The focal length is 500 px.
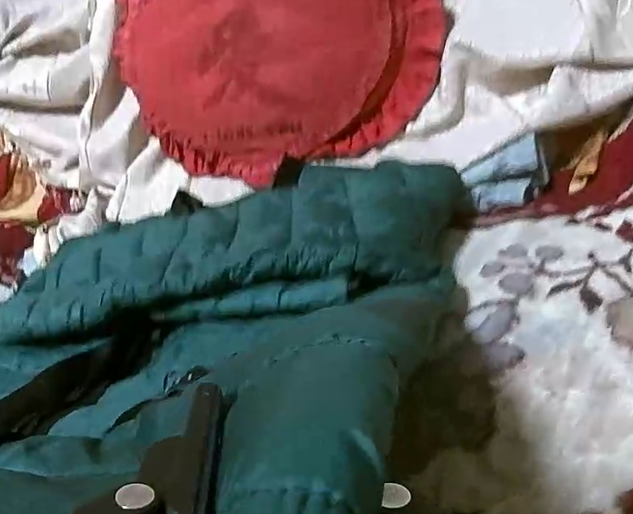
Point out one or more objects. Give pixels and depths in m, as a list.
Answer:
- jacket [246,263]: 0.343 m

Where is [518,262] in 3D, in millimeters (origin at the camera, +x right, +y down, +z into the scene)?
(180, 4, 420)

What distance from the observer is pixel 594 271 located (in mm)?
384

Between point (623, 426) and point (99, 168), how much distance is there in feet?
2.660

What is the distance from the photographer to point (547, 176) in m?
0.532

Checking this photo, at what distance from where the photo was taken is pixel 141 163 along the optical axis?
2.519 feet

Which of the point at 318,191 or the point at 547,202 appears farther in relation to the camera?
the point at 547,202

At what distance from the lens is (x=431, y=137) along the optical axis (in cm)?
63.3

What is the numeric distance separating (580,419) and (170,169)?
2.227 feet

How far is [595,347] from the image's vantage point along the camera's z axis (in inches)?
12.01

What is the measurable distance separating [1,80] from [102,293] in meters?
0.834

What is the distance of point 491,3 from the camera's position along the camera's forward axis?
1.777 ft

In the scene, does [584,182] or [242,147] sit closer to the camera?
[584,182]

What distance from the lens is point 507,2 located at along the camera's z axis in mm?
531

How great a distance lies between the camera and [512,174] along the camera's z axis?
52.4 cm

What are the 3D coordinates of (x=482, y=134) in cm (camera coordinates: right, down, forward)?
(20.1, -14.4, 56.4)

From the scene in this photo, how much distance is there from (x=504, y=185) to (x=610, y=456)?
353 millimetres

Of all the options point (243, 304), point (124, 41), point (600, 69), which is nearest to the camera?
point (243, 304)
